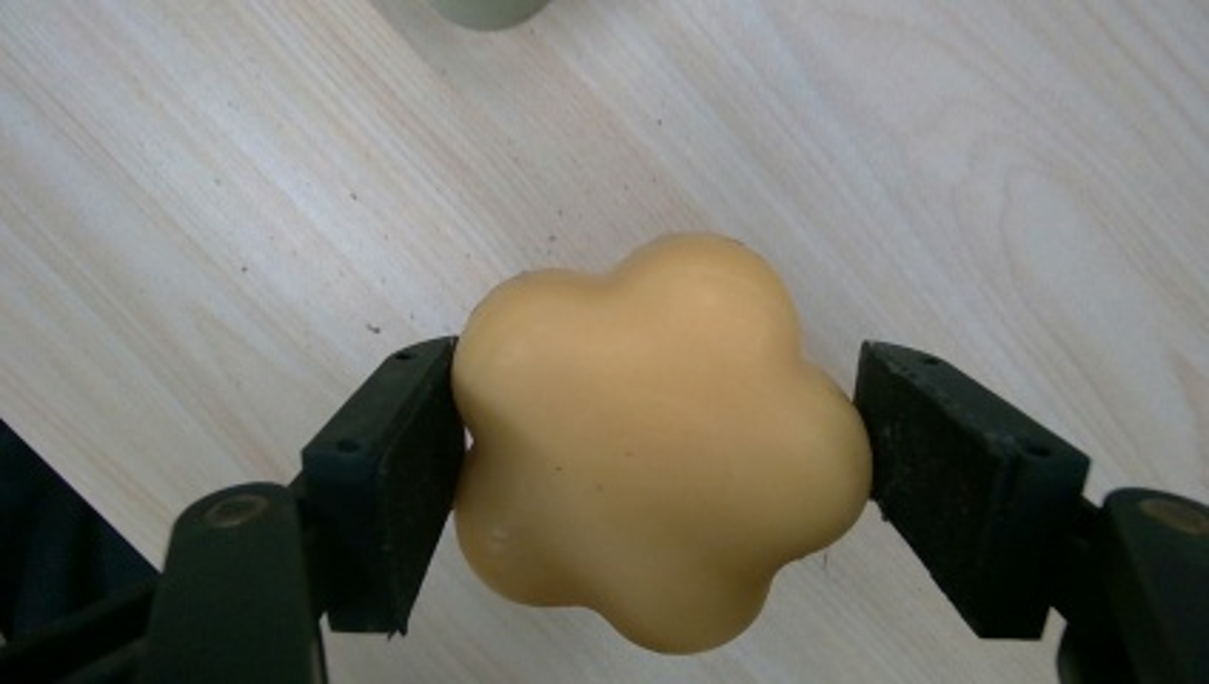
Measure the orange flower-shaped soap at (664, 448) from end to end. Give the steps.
Physical span ≈ 5.3 cm
Edge pixels: (458, 502), (844, 402)
Span in pixels = sqrt((844 - 458)^2 + (502 - 402)^2) = 399 px
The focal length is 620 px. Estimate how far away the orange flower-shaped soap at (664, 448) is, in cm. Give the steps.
Distance = focal length * physical span / span in pixels = 620 * 5.3 / 399 = 8.2 cm
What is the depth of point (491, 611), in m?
0.180
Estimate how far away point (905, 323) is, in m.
0.172
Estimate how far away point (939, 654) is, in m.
0.180
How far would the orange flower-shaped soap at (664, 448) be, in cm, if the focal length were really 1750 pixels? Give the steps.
Distance = focal length * physical span / span in pixels = 1750 * 5.3 / 399 = 23.2 cm
